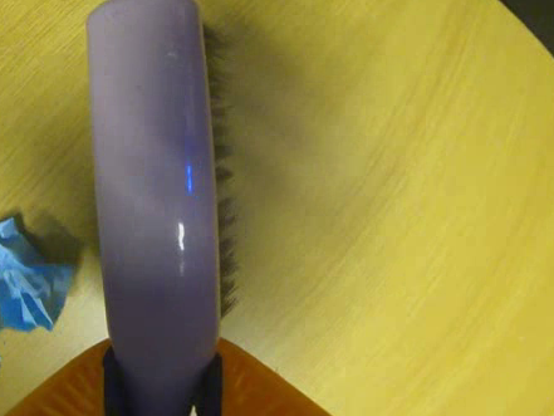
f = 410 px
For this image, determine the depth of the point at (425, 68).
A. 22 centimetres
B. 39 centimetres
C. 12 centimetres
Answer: A.
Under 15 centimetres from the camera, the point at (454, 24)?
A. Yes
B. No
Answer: B.
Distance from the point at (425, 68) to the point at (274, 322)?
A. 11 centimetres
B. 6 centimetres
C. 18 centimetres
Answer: C.
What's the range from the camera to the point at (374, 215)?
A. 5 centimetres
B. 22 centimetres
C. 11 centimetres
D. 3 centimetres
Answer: B.
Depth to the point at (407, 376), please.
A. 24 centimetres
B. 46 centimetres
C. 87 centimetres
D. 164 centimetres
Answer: A.
